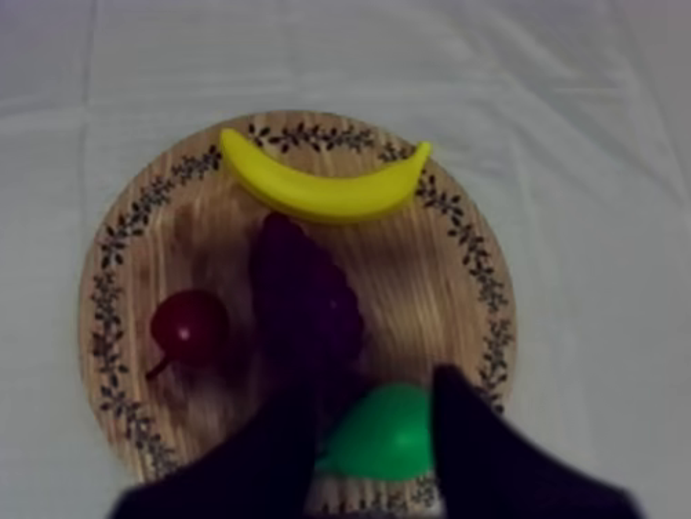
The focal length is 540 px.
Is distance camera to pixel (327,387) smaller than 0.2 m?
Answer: no
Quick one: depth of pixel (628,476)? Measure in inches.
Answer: about 14.5 in
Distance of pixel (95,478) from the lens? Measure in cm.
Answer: about 31.0 cm
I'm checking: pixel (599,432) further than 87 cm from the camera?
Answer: no
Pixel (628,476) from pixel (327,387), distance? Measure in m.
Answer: about 0.267 m
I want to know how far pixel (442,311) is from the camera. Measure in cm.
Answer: about 37.0 cm
